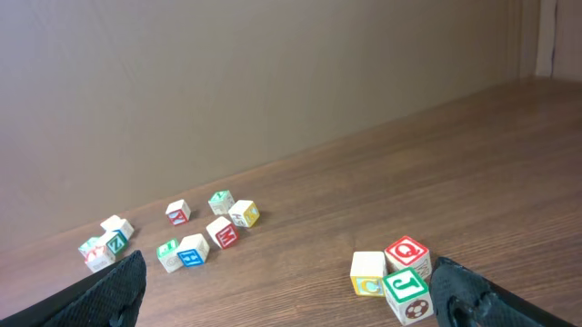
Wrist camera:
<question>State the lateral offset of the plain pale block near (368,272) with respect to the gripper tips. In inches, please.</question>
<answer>right by 2.9</answer>
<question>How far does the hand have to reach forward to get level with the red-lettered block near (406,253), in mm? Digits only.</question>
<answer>146</answer>
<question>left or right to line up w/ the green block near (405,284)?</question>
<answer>right</answer>
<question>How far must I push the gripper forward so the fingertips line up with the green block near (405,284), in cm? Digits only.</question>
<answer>11.3</answer>
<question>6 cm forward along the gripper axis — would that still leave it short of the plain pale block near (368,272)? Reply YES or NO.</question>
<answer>YES.</answer>
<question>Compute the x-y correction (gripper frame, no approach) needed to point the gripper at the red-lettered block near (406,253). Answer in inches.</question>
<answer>right by 4.4, then down by 4.8</answer>
